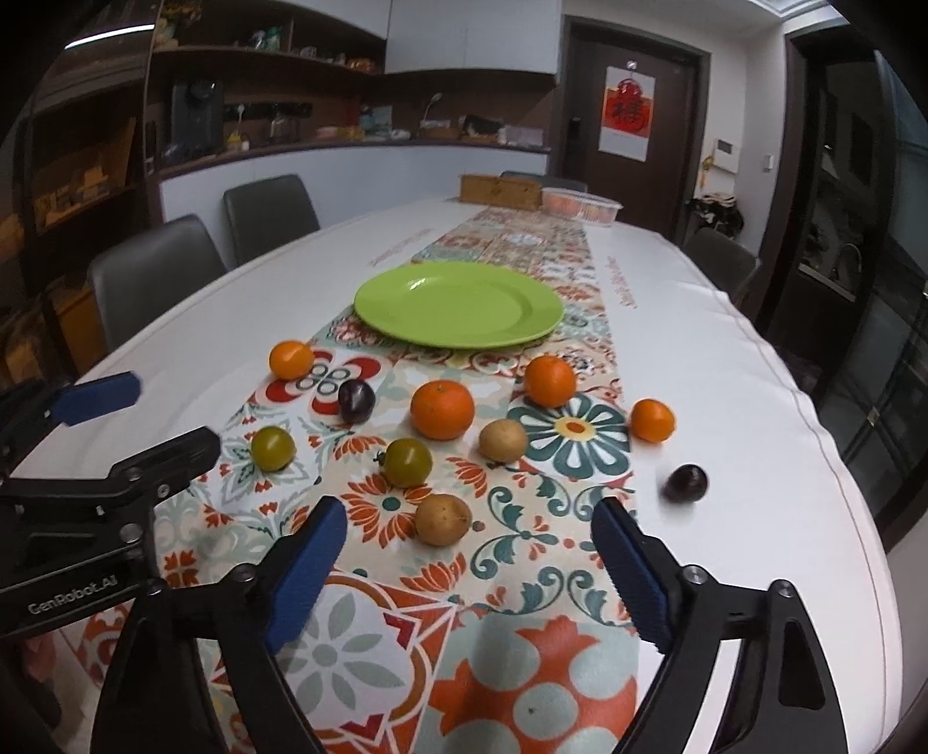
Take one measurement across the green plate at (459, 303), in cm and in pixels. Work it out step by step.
Physical span ~ 21.8 cm
Opposite edges: (353, 298), (564, 311)
Span in the image = sqrt((564 - 353)**2 + (311 - 298)**2) = 211 px
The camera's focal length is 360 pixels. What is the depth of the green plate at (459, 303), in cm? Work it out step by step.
Depth = focal length * physical span / span in the image = 360 * 21.8 / 211 = 37.2 cm
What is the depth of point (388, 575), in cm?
15.6
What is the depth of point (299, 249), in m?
0.58
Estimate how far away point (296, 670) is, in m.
0.11
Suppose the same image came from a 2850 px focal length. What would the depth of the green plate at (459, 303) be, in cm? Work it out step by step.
Depth = focal length * physical span / span in the image = 2850 * 21.8 / 211 = 294.5 cm
